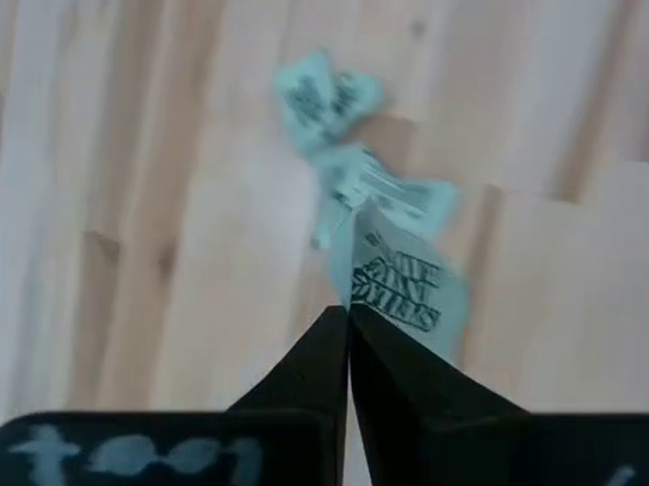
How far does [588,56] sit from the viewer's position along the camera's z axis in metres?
0.23

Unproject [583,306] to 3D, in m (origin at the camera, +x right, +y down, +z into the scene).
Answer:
(0.135, 0.033, 0.239)

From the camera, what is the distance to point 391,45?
257mm

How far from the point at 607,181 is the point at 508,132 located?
5.5 cm

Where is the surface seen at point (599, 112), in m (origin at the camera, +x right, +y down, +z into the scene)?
(0.138, -0.066, 0.231)

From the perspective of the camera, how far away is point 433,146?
254mm

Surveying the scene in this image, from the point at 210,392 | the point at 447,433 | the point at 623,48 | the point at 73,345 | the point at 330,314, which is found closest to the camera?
the point at 447,433

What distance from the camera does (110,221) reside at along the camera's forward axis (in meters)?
0.32

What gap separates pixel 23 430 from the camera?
0.110 ft

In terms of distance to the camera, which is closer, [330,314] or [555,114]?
[330,314]

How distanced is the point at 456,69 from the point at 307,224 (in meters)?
0.12

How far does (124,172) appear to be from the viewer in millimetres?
312

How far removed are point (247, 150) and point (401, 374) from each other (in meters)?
0.24

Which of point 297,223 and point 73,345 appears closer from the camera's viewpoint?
point 297,223

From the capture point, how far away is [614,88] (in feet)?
0.75

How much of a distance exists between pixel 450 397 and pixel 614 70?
0.23m

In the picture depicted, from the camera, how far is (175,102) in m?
0.30

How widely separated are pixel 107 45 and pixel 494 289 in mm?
299

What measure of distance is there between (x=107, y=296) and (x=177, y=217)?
8.3cm

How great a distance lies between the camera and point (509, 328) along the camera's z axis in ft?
0.82

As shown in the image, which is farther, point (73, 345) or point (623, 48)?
point (73, 345)

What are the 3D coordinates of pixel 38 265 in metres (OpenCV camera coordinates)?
(-0.220, 0.017, 0.339)

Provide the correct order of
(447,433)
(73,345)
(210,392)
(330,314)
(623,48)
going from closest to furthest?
1. (447,433)
2. (330,314)
3. (623,48)
4. (210,392)
5. (73,345)
